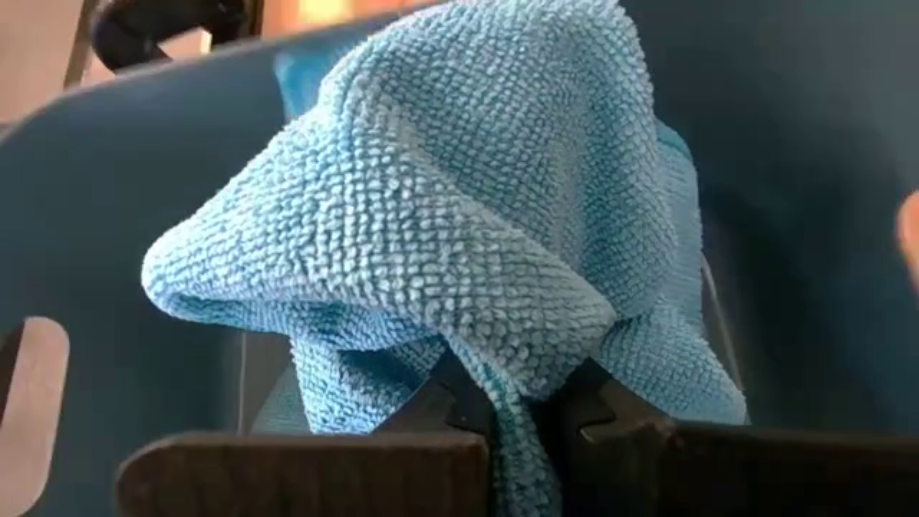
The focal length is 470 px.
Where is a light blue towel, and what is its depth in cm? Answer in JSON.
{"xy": [461, 214], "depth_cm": 7.8}
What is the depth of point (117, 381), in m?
0.18
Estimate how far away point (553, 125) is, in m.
0.10
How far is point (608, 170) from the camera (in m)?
0.10
